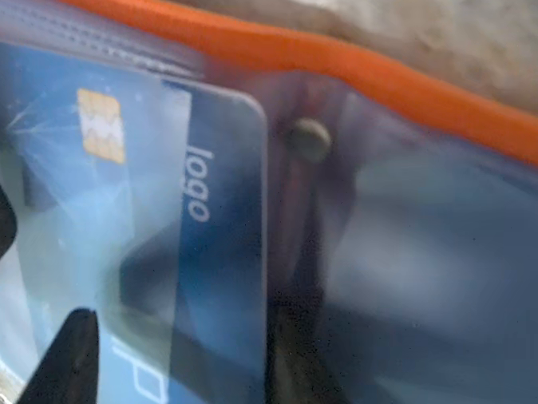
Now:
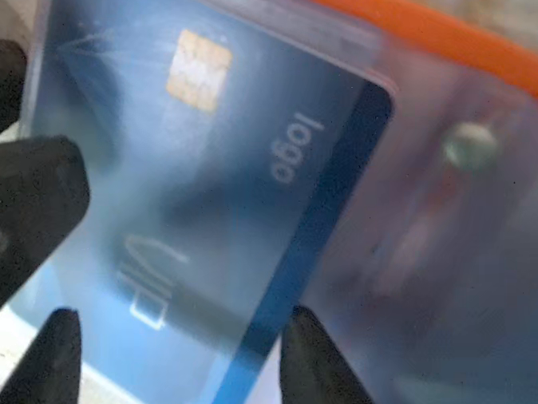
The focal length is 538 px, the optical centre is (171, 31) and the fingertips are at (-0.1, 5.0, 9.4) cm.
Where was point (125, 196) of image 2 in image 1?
[91, 263]
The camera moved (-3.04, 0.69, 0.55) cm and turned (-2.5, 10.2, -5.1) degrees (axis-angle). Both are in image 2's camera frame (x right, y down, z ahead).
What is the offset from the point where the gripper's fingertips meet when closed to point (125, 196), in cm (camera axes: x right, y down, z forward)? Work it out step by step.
Same point in image 1: (91, 263)
Lens distortion: small
Without the rotation = (91, 263) rotated by (2.5, -10.2, 5.1) degrees = (-28, 233)
Shift in x = -28 - 125 = -153 px
Pixels from centre = -28 - 171 = -199 px
Depth = (focal length * move right - pixels from centre * move ahead) / shift = (538 * (-3.04) - (-199) * 0.55) / (-153) = (-1635.52 - (-109.45)) / (-153) = -1526.07 / (-153) = 10.0 cm
Right of the camera ~ -0.8 cm
Down from the camera ~ 2.9 cm
From the fingertips = (right, down, depth) - fingertips = (-0.8, 2.9, 10.0) - (-0.1, 5.0, 9.4) = (-0.7, -2.1, 0.6) cm
Would the fingertips close on that exact spot? maybe
